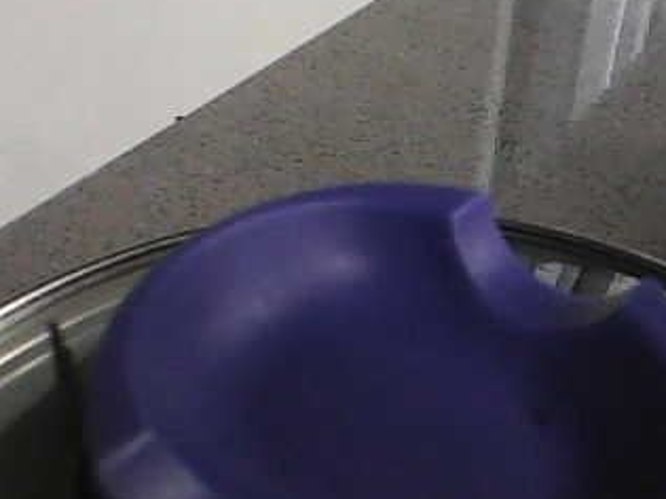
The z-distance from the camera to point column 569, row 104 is twenty-one inches.
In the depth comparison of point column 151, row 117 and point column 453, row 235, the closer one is point column 453, row 235.
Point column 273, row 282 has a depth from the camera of five inches.
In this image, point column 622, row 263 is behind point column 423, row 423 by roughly three inches.
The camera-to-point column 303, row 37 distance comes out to twenty-two inches.
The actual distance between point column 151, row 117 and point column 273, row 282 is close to fourteen inches.
